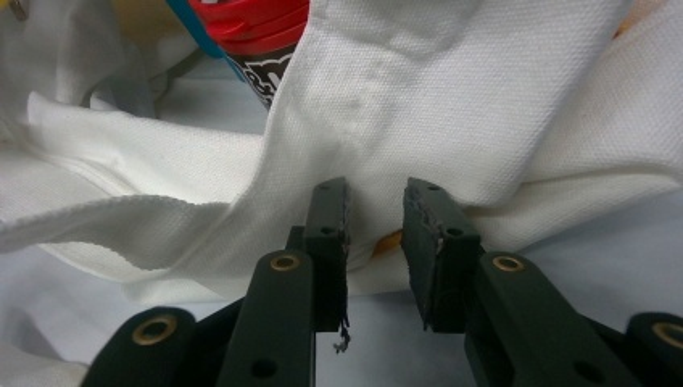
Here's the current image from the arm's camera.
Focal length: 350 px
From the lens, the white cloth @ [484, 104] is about 8.3 cm away.
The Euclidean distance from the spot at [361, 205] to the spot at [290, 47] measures 5.0 cm.
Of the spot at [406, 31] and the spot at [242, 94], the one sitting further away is the spot at [242, 94].
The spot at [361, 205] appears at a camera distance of 10.6 cm.
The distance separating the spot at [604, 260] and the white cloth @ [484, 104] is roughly 6.0 cm.
